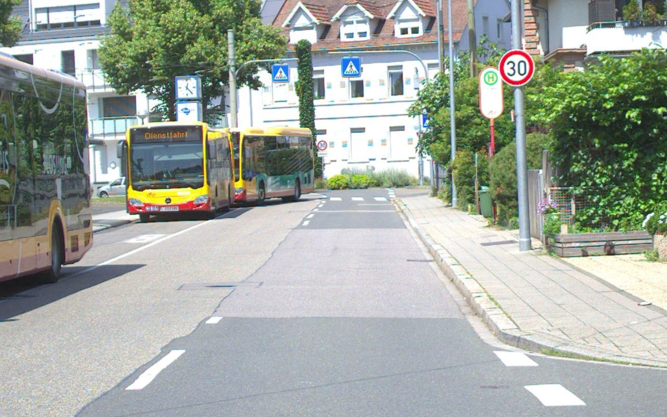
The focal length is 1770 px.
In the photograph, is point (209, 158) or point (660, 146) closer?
point (660, 146)

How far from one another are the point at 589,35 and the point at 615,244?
33.6 meters

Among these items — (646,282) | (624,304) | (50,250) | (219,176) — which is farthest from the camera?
(219,176)

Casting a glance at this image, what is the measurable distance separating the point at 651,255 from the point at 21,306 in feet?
32.7

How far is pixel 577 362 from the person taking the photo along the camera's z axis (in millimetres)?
14487

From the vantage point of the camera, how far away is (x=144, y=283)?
25059mm

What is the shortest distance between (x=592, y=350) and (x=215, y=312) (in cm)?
635

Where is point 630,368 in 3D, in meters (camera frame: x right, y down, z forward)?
(2.34, 1.25, 13.92)

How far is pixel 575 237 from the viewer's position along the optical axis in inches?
1059

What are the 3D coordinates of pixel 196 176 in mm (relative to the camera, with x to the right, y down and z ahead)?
(-4175, -974, 54143)

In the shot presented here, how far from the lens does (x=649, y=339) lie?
15365 mm

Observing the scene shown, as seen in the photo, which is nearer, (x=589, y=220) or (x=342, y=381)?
(x=342, y=381)

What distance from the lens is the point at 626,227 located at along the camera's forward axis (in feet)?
90.8

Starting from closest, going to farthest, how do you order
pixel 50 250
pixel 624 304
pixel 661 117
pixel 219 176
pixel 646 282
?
pixel 624 304 < pixel 646 282 < pixel 50 250 < pixel 661 117 < pixel 219 176

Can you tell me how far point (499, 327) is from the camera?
18075 mm

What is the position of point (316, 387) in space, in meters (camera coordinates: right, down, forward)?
(-0.12, 1.26, 12.57)

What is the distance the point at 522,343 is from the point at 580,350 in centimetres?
122

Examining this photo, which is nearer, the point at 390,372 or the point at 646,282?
the point at 390,372

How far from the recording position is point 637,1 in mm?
69666

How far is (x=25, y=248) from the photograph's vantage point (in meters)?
23.0

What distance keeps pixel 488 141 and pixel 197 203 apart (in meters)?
9.48

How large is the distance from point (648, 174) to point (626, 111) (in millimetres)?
1079

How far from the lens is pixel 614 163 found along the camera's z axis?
1108 inches
